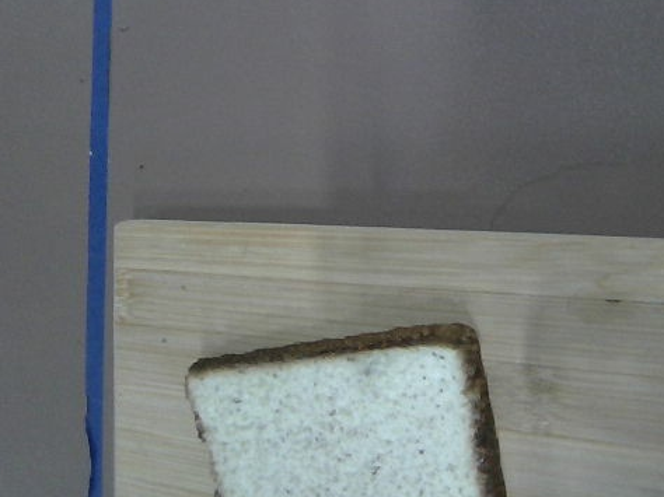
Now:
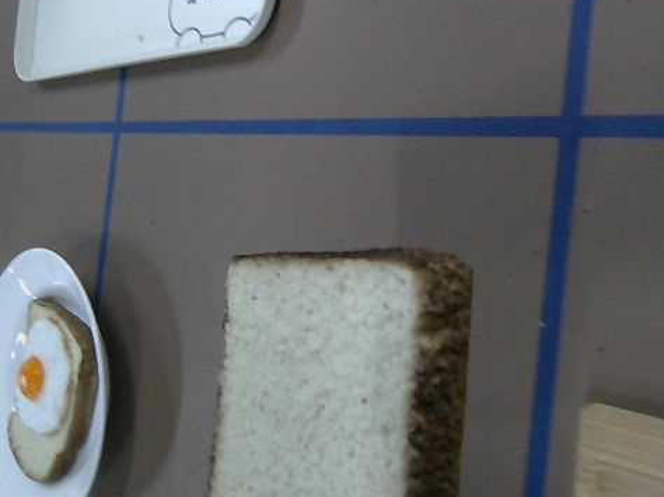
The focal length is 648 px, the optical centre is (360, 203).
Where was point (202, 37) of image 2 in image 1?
out of view
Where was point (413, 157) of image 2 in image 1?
out of view
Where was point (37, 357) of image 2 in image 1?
out of view
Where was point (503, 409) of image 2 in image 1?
[64, 245]
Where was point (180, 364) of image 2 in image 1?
out of view
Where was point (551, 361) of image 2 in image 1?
[101, 188]
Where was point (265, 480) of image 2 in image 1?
out of view
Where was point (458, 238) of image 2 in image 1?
[11, 76]
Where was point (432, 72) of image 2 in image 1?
out of view
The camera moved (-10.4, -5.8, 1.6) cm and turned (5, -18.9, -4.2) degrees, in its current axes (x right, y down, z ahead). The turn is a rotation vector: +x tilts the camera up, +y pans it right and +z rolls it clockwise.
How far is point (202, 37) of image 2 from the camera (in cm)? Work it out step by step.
Same point in image 1: out of view, so can't triangulate
Depth ≈ 48.6 cm
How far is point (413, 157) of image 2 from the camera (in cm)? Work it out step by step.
Same point in image 1: out of view, so can't triangulate
Depth ≈ 35.7 cm
